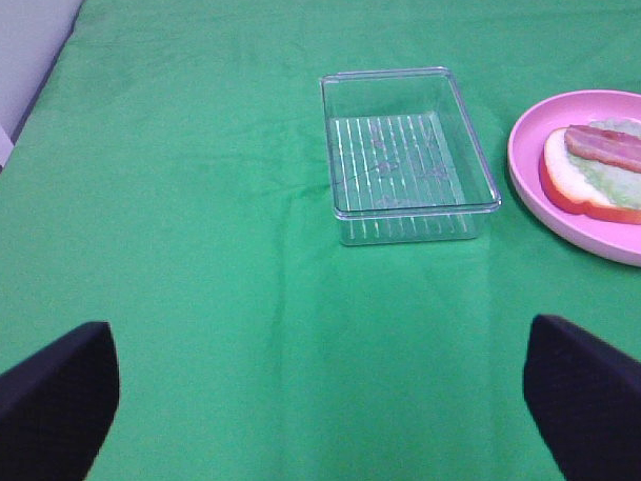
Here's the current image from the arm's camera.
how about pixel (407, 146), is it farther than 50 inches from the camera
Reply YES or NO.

NO.

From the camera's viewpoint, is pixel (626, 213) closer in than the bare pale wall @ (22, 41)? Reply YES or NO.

YES.

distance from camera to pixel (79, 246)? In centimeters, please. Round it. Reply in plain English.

From the lens, pixel (79, 246) is about 46 centimeters away.

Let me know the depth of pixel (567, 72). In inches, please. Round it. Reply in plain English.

The distance between the lens and pixel (567, 72) is 24 inches.

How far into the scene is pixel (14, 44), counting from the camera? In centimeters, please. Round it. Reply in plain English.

The camera sees pixel (14, 44) at a depth of 58 centimeters.

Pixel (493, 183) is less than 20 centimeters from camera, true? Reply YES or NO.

NO.

